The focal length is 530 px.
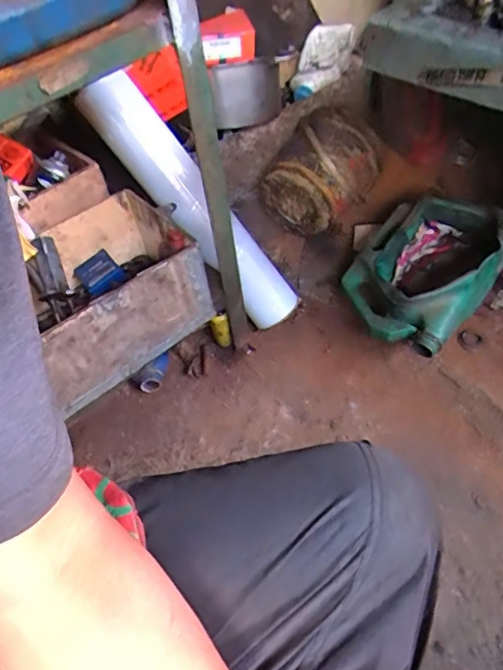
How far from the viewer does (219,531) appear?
0.339m

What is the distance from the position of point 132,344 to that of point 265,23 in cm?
67.6

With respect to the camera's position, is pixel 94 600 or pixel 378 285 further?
pixel 378 285

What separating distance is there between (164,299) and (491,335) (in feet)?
1.902

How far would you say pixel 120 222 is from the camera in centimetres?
88.5

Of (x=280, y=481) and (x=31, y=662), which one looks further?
(x=280, y=481)

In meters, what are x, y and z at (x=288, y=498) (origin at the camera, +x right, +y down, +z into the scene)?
(0.024, 0.105, 0.345)

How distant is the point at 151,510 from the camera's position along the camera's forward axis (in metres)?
0.353

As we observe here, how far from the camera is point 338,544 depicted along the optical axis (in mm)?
325

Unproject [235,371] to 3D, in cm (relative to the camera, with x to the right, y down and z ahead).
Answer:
(-3.0, 6.8, 99.1)

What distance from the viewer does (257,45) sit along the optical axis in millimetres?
1016

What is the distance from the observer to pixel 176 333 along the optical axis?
2.734ft

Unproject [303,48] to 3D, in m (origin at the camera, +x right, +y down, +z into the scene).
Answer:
(0.129, -0.713, 1.329)

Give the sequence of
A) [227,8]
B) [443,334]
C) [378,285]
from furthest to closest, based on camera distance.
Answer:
[227,8] > [378,285] > [443,334]

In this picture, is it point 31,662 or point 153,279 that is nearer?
point 31,662

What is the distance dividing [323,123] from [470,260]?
42.0cm

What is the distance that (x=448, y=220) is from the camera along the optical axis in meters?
1.021

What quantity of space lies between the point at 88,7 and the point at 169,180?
1.214 feet

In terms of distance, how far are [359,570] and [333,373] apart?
2.127 ft

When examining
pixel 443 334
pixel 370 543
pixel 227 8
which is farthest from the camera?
pixel 227 8

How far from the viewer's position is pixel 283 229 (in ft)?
3.811

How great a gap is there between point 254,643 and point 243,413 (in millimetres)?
614

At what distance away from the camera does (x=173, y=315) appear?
2.651ft
